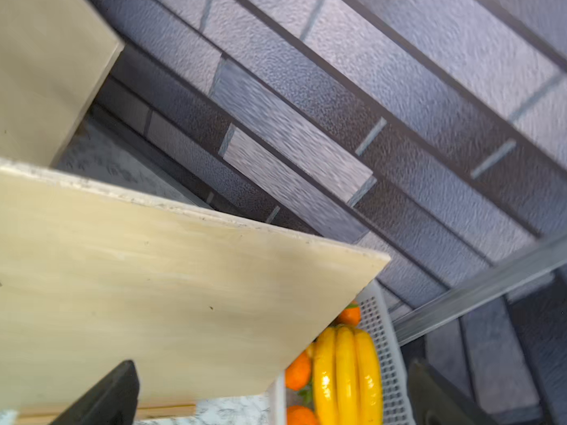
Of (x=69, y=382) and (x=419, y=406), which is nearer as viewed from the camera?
(x=419, y=406)

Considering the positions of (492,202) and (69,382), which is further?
(492,202)

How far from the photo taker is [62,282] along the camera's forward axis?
0.188 m

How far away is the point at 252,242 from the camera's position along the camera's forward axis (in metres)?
0.203

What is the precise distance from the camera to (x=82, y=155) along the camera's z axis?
21.79 inches

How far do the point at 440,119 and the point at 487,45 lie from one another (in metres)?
0.104

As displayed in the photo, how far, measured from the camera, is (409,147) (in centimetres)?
50.4

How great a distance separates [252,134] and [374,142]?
0.806 feet

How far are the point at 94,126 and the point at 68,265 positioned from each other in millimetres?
572

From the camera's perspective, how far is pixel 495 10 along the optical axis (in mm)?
390

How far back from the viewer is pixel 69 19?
13.75 inches

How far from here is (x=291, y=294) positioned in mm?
261

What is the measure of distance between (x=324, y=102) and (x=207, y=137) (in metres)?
0.271

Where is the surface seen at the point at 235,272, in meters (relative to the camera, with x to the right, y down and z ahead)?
(-0.040, 0.046, 0.222)

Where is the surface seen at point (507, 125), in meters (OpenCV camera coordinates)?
(0.347, -0.126, 0.444)

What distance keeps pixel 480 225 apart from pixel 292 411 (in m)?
0.456

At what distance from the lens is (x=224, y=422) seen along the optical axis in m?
0.404

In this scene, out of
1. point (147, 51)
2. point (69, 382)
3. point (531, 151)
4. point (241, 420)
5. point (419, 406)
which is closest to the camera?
point (419, 406)

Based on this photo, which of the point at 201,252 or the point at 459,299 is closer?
the point at 201,252

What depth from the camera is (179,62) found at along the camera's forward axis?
555 millimetres

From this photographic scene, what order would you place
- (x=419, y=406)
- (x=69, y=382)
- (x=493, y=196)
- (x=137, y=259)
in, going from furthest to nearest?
(x=493, y=196) → (x=69, y=382) → (x=137, y=259) → (x=419, y=406)

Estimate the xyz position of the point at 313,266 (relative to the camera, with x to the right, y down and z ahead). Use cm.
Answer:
(2.5, 4.4, 23.7)

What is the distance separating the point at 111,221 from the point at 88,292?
0.076 m
